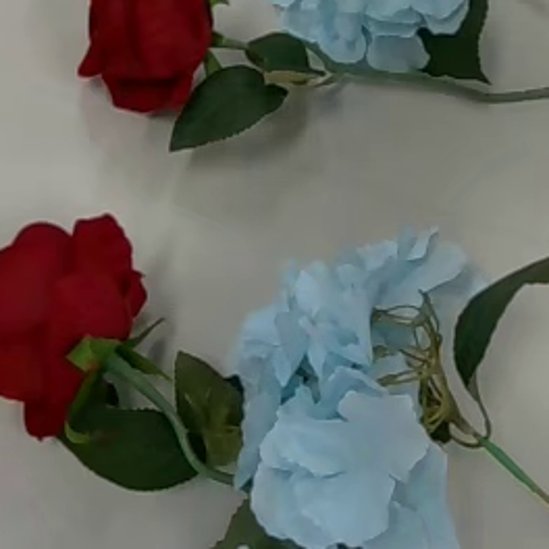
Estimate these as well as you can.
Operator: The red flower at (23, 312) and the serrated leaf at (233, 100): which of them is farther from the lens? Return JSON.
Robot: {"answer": "serrated leaf"}
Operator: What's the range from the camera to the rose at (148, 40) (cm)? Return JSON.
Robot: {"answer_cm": 40.4}
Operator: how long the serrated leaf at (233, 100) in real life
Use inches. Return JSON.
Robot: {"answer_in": 2.2}
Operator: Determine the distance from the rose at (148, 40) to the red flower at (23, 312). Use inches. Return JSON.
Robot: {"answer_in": 5.9}
